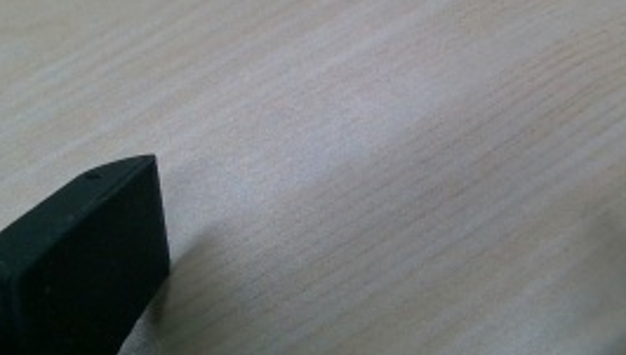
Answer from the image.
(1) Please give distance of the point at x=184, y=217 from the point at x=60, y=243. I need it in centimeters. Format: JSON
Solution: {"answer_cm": 6.8}
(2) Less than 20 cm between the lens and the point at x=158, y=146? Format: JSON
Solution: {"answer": true}
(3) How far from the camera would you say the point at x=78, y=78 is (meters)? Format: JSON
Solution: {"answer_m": 0.157}
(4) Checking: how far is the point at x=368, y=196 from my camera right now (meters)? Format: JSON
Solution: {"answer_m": 0.136}
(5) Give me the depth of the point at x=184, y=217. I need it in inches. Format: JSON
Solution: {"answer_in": 5.5}
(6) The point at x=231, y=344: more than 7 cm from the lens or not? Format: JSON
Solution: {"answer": true}
